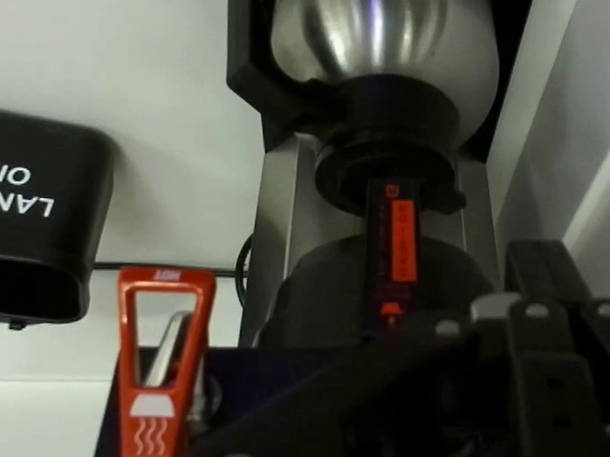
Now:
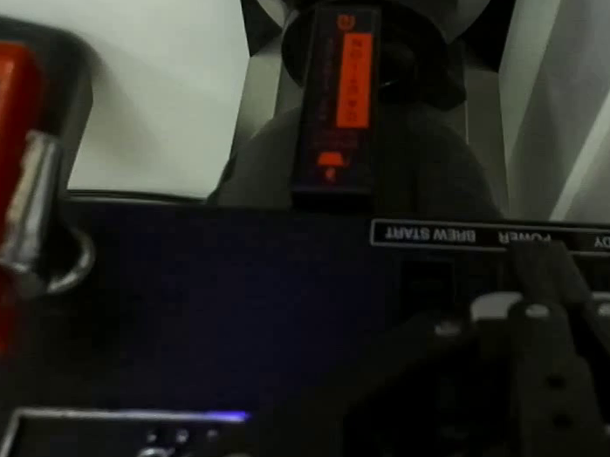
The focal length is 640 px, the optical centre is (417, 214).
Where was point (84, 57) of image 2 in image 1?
[108, 151]
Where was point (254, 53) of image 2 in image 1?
[269, 150]
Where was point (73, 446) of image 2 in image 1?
out of view
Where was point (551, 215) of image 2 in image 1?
hidden
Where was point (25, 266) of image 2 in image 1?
[198, 416]
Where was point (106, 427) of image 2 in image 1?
out of view
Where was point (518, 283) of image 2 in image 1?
on the gripper
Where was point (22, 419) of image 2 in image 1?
out of view
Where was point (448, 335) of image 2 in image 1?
on the gripper
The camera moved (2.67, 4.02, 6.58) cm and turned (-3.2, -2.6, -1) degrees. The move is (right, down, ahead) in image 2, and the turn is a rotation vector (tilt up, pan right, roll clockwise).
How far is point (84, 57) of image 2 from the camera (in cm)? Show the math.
Match in image 1: (108, 151)
Lens distortion: small
Corrected for the turn = (108, 151) rotated by (3.2, 2.6, 1) degrees = (142, 111)
Disparity in x = 142 - 84 = 58 px
Pixels from centre = 142 - 417 = -275 px
Depth = (focal length × move right - pixels from centre × move ahead) / disparity = (640 × 2.67 - (-275) × 6.58) / 58 = (1708.8 - (-1809.5)) / 58 = 3518.3 / 58 = 60.7 cm
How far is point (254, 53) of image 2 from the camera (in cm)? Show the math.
Match in image 1: (269, 150)
Lens distortion: small
Corrected for the turn = (269, 150) rotated by (3.2, 2.6, 1) degrees = (300, 112)
Disparity in y = 112 - 53 = 59 px
Pixels from centre = 112 - 214 = -102 px
Depth = (focal length × move down - pixels from centre × move ahead) / disparity = (640 × 4.02 - (-102) × 6.58) / 59 = (2572.8 - (-671.16)) / 59 = 3243.96 / 59 = 55.0 cm
